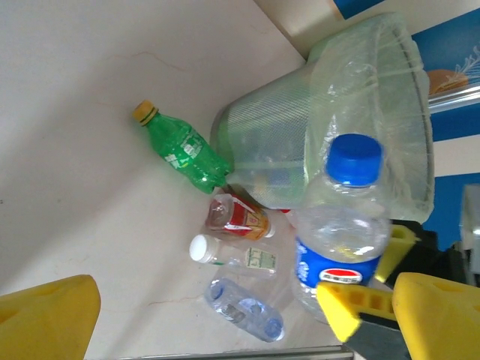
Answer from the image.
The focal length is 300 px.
[request] Which arrow key, left or right, moves a cursor on this image from the translucent whitish plastic bottle at [342, 232] toward the green bottle at [175, 140]?
[reply] left
[request] If the arm drove the camera straight at either of the translucent whitish plastic bottle at [342, 232] or the green bottle at [175, 140] at the same speed, which would leave more time to stop before impact?
[reply] the green bottle
[request] To slide the green bottle at [175, 140] horizontally in the image until it touches the translucent whitish plastic bottle at [342, 232], which way does the green bottle at [175, 140] move, right or left?
[reply] right
